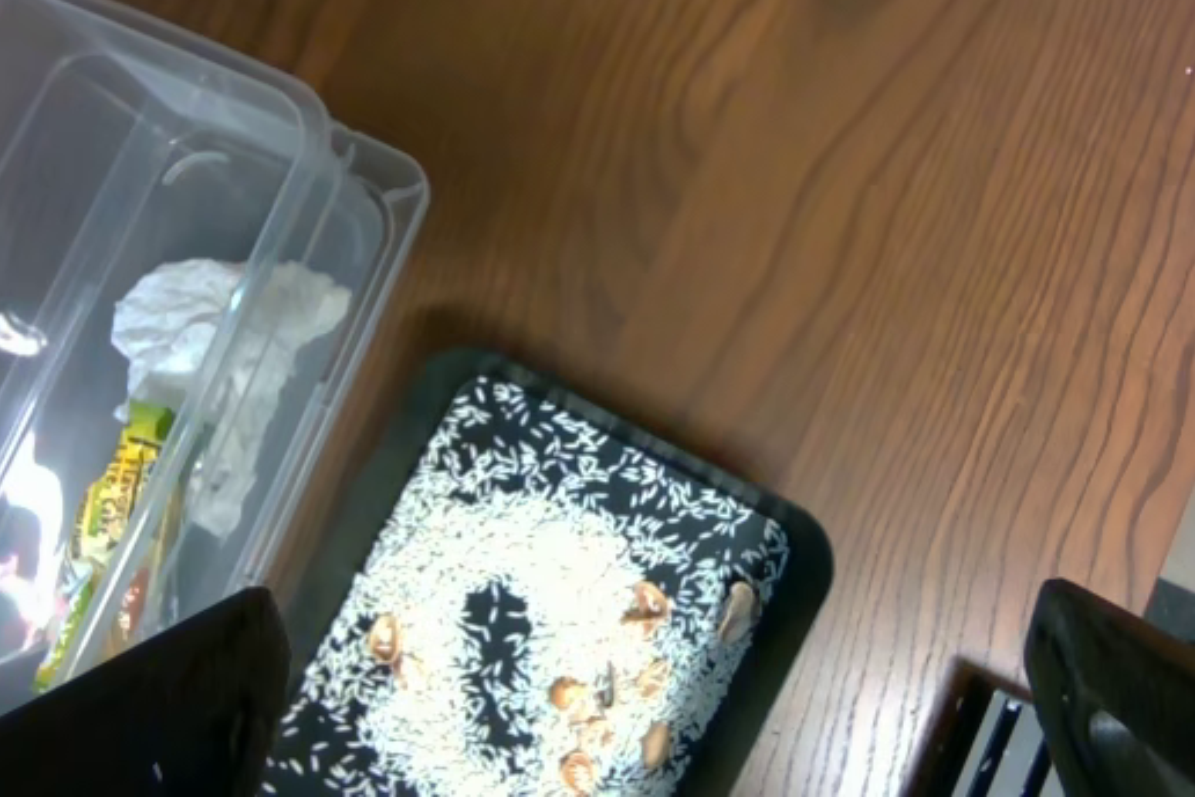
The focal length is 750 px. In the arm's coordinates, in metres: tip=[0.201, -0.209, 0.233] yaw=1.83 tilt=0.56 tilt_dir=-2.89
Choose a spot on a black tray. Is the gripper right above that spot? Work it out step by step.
Black tray: at (341, 552)
Going straight down, the gripper lands at: (643, 528)
Offset right in the image ≈ -0.134 m
Offset up in the image ≈ -0.012 m
Image right, in the arm's axes = (cos(yaw), sin(yaw)) = (cos(1.83), sin(1.83)) = (-0.256, 0.967)
Image up, in the arm's axes = (-sin(yaw), cos(yaw)) = (-0.967, -0.256)
Move = offset right * image right + offset up * image up = -0.134 * (-0.256, 0.967) + (-0.012) * (-0.967, -0.256) = (0.046, -0.127) m
Goal = tip + move = (0.201, -0.209) + (0.046, -0.127) = (0.247, -0.336) m
Distance to move = sqrt(0.046^2 + (-0.127)^2) = 0.135 m
Lined up (within 0.02 m)? 0.135 >= 0.02, so no
